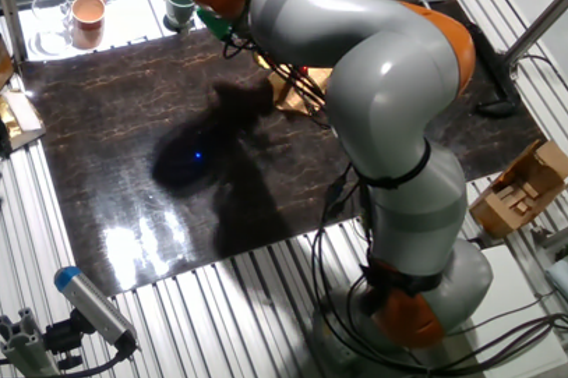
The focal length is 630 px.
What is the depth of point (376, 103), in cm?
77.1
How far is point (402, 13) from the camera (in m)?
0.851
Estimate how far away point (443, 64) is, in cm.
78.6
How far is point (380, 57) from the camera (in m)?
0.787
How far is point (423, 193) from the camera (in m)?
0.856
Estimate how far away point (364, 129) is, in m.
0.787
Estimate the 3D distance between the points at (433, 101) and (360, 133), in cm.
9.8
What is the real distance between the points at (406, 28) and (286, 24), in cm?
17.0
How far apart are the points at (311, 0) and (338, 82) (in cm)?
15.6
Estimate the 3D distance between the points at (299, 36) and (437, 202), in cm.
29.9
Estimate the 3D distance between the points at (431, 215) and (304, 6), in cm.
34.1
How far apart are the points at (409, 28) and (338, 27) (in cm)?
10.7
